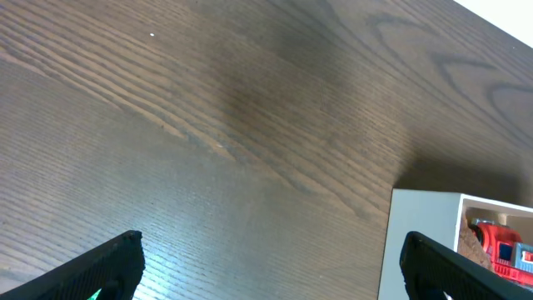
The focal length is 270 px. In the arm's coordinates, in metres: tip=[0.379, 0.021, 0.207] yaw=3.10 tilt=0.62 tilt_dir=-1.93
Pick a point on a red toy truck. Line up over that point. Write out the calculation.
Red toy truck: pixel (510, 252)
Where the gripper would land: (226, 203)
Offset right in the image ~ 0.310 m
Offset up in the image ~ -0.051 m
Image right, in the arm's axes = (cos(yaw), sin(yaw)) = (cos(3.10), sin(3.10)) = (-0.999, 0.042)
Image up, in the arm's axes = (-sin(yaw), cos(yaw)) = (-0.042, -0.999)
Move = offset right * image right + offset up * image up = 0.310 * (-0.999, 0.042) + (-0.051) * (-0.042, -0.999) = (-0.308, 0.064) m
New position = tip + move = (0.379, 0.021) + (-0.308, 0.064) = (0.071, 0.085) m
Length of the move = sqrt((-0.308)**2 + 0.064**2) = 0.315 m
Lined up to begin with (within 0.02 m)? 0.315 >= 0.02, so no
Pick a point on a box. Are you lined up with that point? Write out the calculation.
Box: pixel (426, 212)
Where the gripper would land: (226, 203)
Offset right in the image ~ 0.205 m
Offset up in the image ~ -0.005 m
Image right, in the arm's axes = (cos(yaw), sin(yaw)) = (cos(3.10), sin(3.10)) = (-0.999, 0.042)
Image up, in the arm's axes = (-sin(yaw), cos(yaw)) = (-0.042, -0.999)
Move = offset right * image right + offset up * image up = 0.205 * (-0.999, 0.042) + (-0.005) * (-0.042, -0.999) = (-0.205, 0.014) m
New position = tip + move = (0.379, 0.021) + (-0.205, 0.014) = (0.174, 0.035) m
Length of the move = sqrt((-0.205)**2 + 0.014**2) = 0.205 m
Lined up (within 0.02 m)? 0.205 >= 0.02, so no
